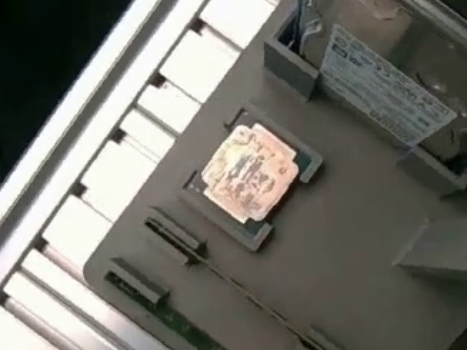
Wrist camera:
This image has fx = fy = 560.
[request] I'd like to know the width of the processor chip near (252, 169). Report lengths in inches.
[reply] 1.8 in
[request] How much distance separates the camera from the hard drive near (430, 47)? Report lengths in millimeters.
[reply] 191 mm
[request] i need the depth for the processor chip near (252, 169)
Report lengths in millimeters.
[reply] 308 mm
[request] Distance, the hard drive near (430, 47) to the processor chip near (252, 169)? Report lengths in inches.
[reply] 5.3 in
